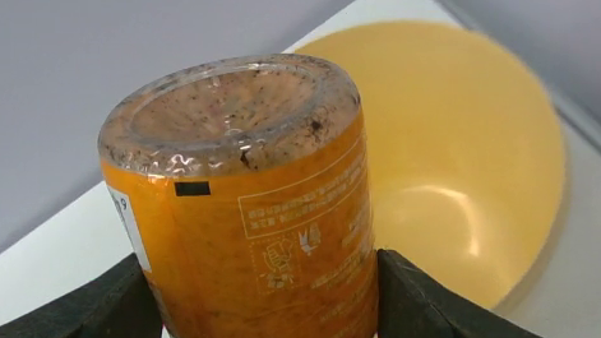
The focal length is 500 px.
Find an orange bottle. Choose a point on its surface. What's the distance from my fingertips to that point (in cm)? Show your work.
Where the fingertips would meet: pixel (272, 258), depth ≈ 14.9 cm
Orange bottle: pixel (266, 260), depth ≈ 10.0 cm
Forward = object depth - fingertip depth = 10.0 - 14.9 = -4.9 cm
Right of the fingertips ≈ 0.0 cm
Down from the fingertips ≈ -0.6 cm
Straight-line distance = √(forward² + right² + down²) = √((-4.9)² + 0.0² + (-0.6)²) = 4.9 cm
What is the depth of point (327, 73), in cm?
11.1
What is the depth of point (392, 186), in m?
0.512
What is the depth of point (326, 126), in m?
0.094
